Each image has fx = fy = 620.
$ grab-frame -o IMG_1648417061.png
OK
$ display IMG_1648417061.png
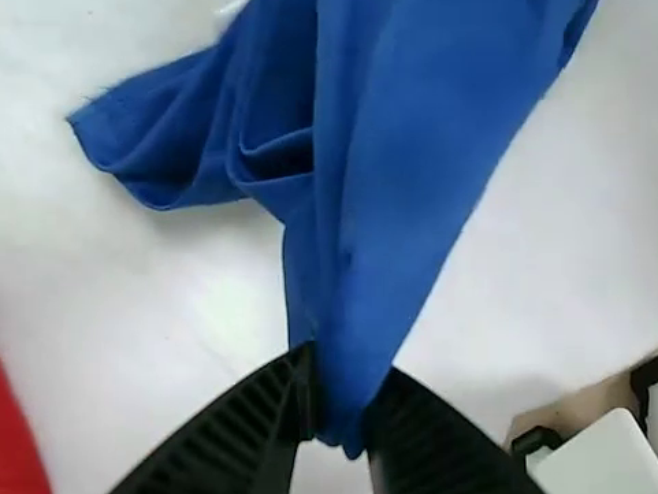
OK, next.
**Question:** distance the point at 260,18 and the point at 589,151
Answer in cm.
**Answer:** 10.9

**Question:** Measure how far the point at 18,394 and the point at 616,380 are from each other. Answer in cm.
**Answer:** 22.9

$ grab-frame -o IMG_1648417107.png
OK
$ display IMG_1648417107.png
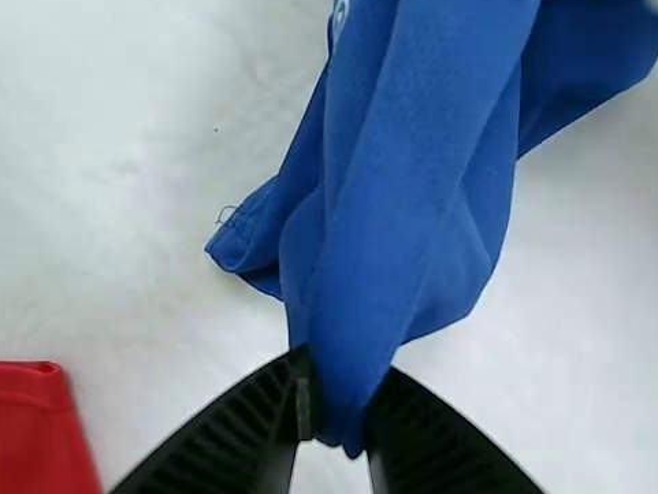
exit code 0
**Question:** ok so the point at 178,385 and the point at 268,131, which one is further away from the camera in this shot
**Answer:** point at 178,385

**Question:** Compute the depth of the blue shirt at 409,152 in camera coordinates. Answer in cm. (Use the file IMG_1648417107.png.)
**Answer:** 11.0

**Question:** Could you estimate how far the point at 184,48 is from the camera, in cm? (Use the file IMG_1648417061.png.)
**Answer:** 19.0

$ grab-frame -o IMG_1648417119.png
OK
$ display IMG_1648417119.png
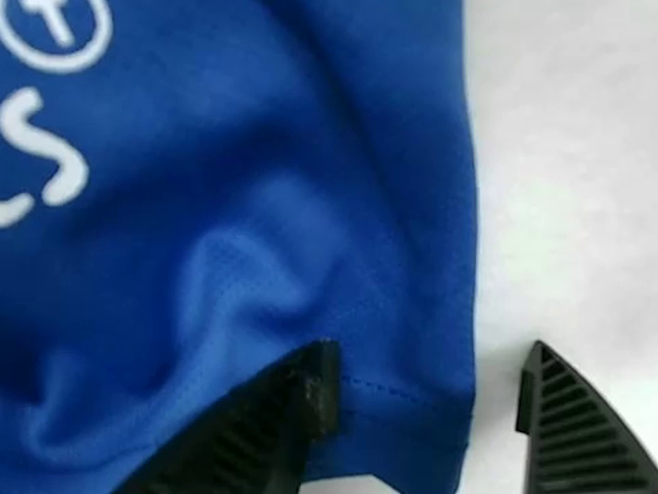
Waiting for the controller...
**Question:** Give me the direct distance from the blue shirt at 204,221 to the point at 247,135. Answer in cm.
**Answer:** 1.8

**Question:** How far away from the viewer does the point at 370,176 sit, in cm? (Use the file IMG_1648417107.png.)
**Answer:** 11.1

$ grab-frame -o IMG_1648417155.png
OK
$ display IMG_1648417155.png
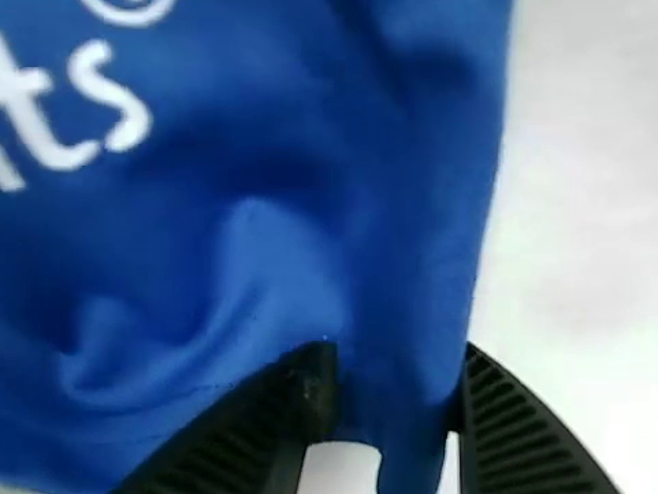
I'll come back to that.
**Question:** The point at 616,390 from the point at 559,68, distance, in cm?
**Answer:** 7.0

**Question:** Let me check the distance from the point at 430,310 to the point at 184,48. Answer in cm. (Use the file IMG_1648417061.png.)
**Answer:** 11.8

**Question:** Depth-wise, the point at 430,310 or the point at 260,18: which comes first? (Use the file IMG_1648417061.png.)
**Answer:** point at 260,18

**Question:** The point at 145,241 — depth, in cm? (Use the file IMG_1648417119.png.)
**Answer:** 11.2

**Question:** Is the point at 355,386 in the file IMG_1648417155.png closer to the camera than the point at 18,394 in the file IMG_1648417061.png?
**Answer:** yes

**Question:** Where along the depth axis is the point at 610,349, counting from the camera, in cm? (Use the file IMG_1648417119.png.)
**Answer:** 11.5

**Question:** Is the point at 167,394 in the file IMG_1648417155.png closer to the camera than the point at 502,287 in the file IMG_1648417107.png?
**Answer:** yes

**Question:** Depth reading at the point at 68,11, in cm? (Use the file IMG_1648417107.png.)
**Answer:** 19.1

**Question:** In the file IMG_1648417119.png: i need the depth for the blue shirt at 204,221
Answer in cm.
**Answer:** 11.1

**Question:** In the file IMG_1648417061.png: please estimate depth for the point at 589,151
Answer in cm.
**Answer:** 19.7

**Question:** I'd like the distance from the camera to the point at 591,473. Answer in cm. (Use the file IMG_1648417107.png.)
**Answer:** 20.6

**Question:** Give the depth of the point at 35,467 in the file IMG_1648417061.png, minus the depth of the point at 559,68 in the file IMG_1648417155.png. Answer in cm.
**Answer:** 15.0

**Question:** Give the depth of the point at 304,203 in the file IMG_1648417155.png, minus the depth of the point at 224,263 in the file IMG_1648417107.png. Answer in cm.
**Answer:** -8.4

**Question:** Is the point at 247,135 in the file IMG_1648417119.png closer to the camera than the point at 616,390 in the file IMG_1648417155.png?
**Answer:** yes

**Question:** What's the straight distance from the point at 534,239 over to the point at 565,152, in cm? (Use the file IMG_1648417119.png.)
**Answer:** 1.6

